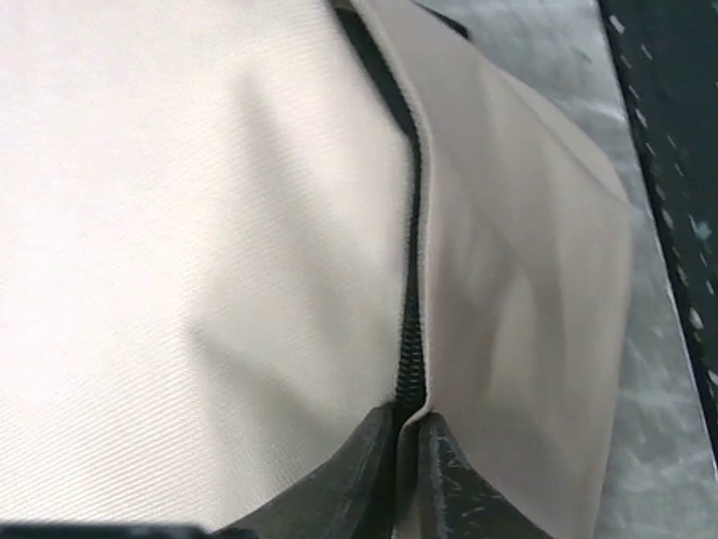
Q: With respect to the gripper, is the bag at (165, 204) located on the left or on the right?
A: Left
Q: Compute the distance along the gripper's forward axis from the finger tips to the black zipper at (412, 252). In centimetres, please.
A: 2.9 centimetres
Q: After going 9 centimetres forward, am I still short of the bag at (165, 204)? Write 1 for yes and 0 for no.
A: 0
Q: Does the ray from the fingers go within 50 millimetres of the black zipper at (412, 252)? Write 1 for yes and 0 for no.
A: 1
